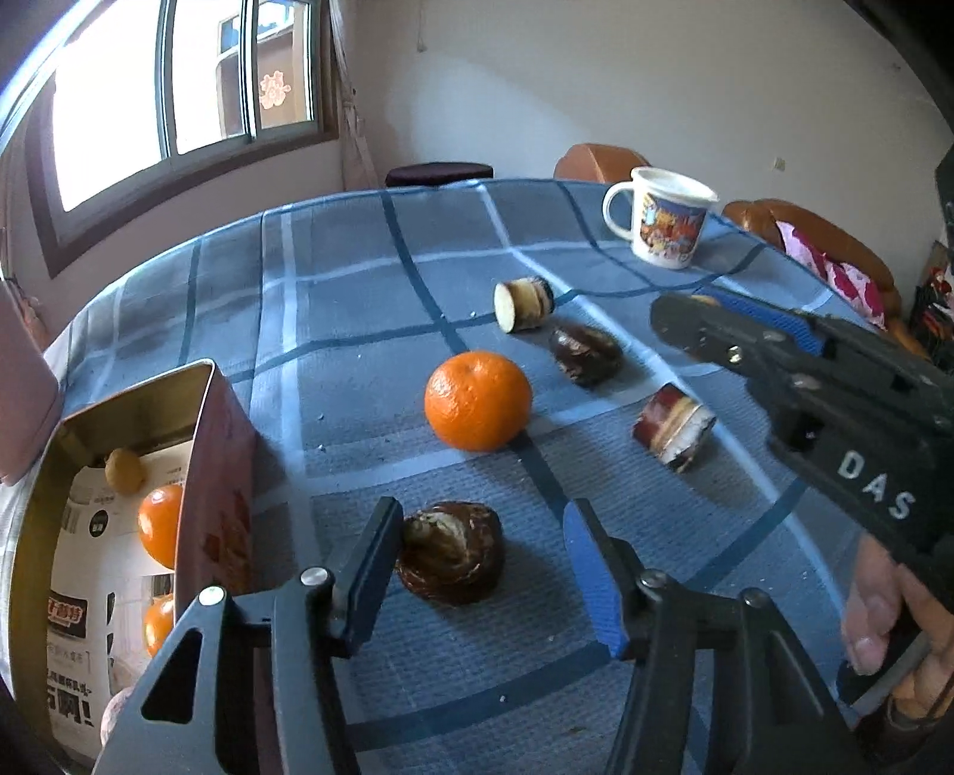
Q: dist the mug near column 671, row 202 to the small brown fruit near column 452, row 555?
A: approximately 36.5cm
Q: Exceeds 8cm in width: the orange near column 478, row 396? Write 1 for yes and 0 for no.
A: 0
